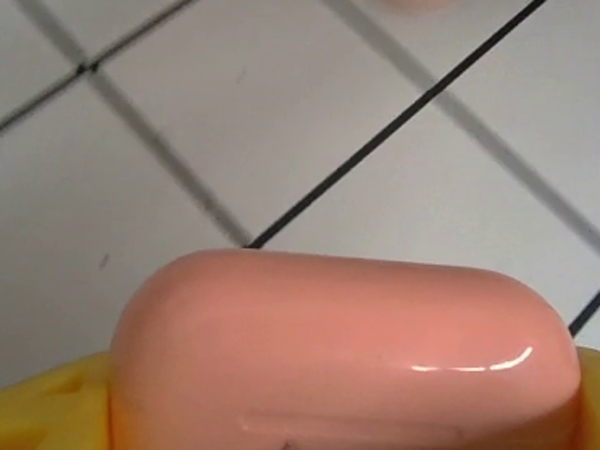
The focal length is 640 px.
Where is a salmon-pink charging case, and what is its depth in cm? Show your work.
Location: (300, 397)
Edges: (112, 395), (576, 395)
Apparent size = 576 - 112 = 464 px
True size ≈ 5.4 cm
Depth = focal length × true size / apparent size = 640 × 5.4 / 464 = 7.4 cm
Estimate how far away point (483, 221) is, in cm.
24.3
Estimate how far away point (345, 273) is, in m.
0.077
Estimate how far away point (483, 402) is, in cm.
7.2
